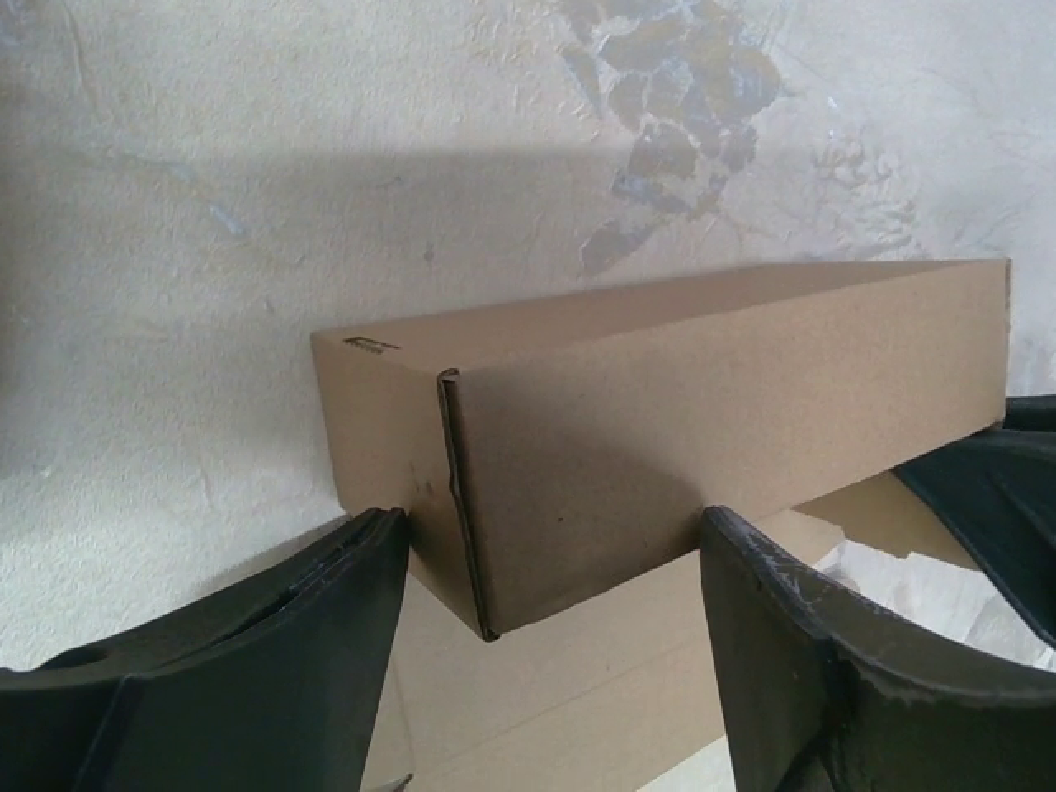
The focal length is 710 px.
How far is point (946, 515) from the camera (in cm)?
22.7
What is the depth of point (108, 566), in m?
0.171
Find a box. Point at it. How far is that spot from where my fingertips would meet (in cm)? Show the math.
Where the fingertips would meet: pixel (550, 523), depth ~ 14.8 cm
Box: pixel (555, 419), depth ~ 12.7 cm
Ahead = object depth - fingertip depth = 12.7 - 14.8 = -2.1 cm
Right of the fingertips ~ 0.2 cm
Down from the fingertips ~ -2.2 cm
Distance = sqrt(ahead**2 + right**2 + down**2) = sqrt((-2.1)**2 + 0.2**2 + (-2.2)**2) = 3.0 cm
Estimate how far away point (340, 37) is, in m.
0.184
